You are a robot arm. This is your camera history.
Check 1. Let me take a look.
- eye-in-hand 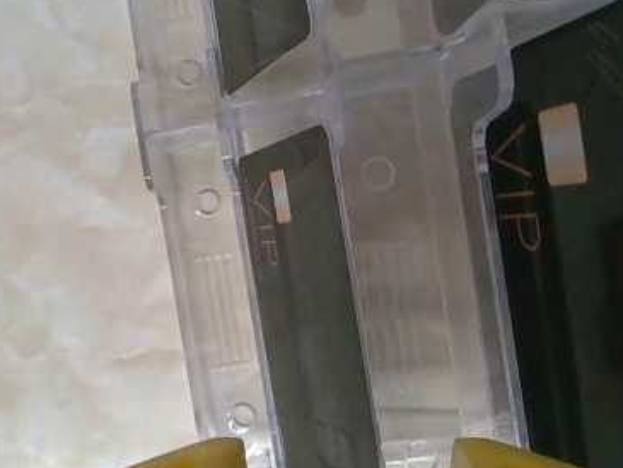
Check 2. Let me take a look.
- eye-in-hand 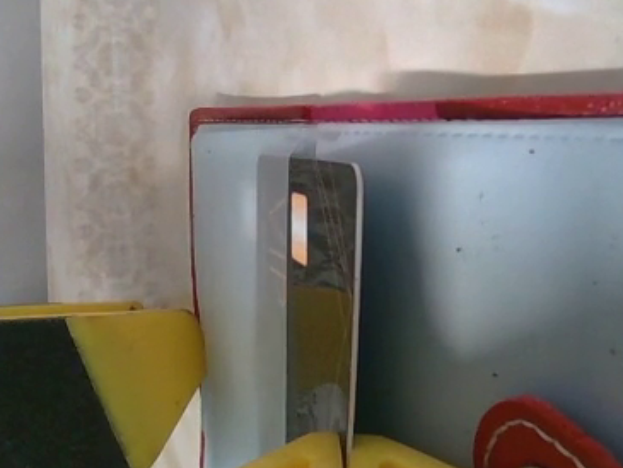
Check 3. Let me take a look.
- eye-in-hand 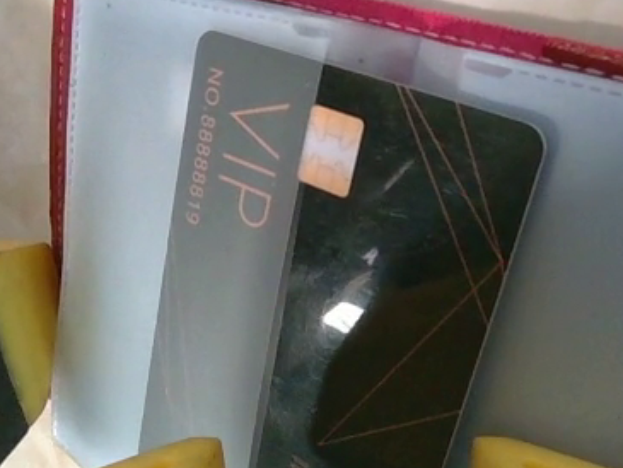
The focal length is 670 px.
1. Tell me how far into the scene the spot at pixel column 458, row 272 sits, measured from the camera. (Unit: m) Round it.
0.09
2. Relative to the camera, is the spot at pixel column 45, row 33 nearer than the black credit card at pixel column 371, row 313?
No
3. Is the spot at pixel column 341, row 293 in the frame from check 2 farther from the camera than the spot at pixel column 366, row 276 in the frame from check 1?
No
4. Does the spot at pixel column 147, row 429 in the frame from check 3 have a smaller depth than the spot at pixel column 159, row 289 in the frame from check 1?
Yes
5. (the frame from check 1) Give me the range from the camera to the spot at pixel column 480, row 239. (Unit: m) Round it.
0.11
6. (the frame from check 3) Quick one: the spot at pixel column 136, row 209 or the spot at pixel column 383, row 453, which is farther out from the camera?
spot at pixel column 136, row 209
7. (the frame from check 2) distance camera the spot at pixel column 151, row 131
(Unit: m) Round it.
0.24
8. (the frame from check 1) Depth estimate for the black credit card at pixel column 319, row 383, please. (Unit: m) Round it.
0.13
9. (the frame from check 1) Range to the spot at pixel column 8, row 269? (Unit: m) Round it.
0.20
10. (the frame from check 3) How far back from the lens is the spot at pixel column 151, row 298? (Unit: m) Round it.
0.12
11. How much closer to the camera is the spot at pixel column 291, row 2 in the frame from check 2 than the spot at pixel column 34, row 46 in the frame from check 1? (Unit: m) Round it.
0.06
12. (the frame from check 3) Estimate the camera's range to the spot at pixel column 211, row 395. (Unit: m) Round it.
0.12
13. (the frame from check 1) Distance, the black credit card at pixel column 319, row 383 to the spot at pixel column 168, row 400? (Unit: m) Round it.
0.08
